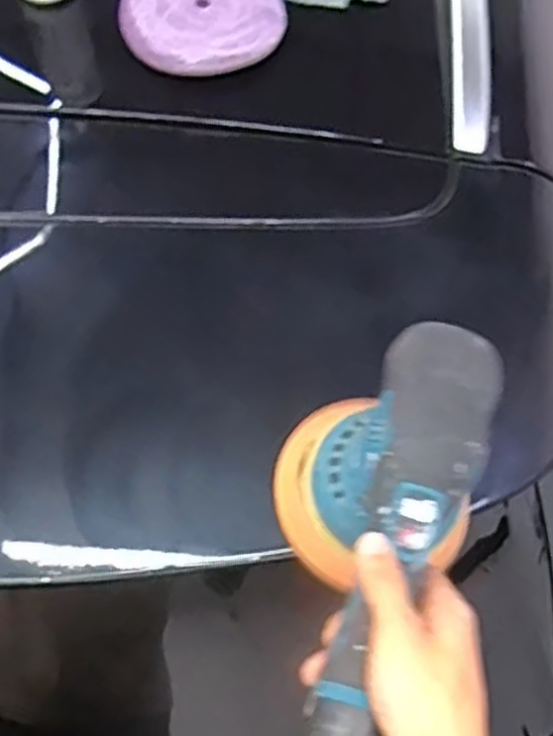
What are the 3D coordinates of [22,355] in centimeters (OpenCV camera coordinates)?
(-19.8, -1.0, 60.6)

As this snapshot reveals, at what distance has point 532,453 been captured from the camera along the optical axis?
0.634m

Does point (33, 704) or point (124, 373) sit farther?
point (33, 704)

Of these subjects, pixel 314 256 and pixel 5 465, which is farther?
pixel 314 256

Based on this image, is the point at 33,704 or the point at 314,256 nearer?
the point at 314,256

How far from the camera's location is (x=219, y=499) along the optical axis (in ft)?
2.027

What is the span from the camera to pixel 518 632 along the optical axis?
1.001 metres

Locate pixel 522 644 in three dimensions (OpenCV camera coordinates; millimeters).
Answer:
(318, 357, 992)

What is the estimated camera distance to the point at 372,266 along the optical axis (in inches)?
25.78

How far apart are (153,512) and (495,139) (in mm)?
462

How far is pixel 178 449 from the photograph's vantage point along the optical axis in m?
0.620

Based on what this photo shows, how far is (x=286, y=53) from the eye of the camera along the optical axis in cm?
72.6

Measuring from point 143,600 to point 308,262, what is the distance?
0.465 meters

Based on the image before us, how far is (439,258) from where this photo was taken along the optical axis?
26.83 inches

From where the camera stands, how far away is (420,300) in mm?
660

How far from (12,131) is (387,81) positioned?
352 mm

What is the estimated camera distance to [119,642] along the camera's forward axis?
0.884 metres

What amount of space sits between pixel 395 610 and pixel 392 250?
34.9 cm

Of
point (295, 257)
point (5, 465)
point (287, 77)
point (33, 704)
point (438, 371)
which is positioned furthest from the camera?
point (33, 704)

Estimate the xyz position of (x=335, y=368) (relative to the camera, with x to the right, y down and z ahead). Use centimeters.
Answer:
(4.8, 0.1, 64.0)

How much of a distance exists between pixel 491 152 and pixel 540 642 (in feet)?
1.988

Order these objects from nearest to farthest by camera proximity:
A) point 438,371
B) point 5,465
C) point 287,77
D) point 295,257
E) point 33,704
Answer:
1. point 438,371
2. point 5,465
3. point 295,257
4. point 287,77
5. point 33,704

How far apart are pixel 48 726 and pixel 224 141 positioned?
0.677m
